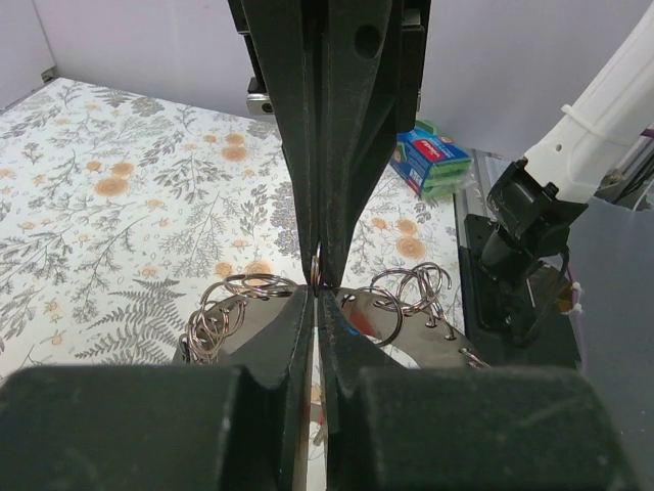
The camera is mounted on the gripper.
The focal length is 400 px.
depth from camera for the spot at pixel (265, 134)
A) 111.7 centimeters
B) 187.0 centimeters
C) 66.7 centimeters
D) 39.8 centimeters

C

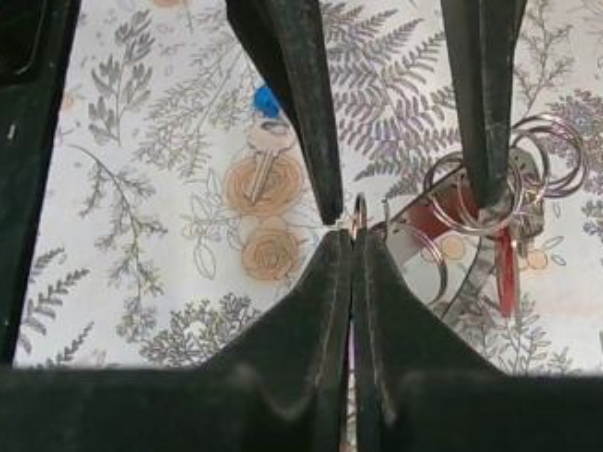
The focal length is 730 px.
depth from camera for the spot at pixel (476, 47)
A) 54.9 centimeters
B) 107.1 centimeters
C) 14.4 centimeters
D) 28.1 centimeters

C

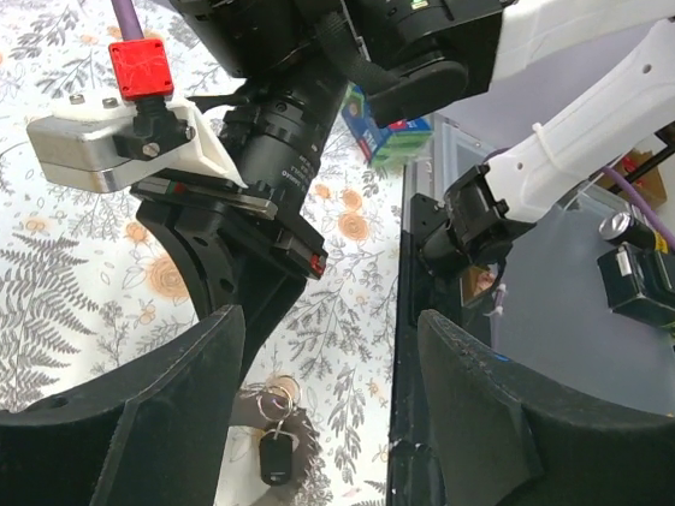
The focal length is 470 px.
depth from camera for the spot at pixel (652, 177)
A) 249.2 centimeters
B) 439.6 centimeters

A

